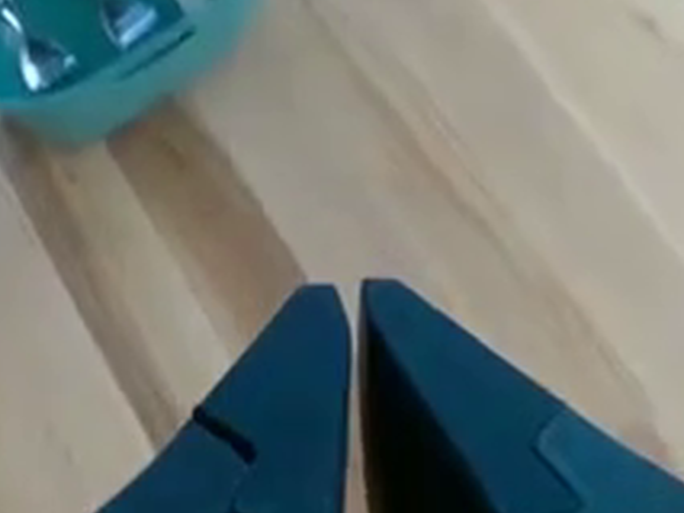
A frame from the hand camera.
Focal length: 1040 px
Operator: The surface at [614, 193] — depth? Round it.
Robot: 45 cm
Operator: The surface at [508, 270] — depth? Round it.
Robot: 44 cm
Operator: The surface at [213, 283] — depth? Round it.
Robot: 43 cm
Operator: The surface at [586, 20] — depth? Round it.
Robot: 47 cm
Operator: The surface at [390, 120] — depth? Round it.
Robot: 45 cm
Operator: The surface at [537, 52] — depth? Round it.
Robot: 46 cm
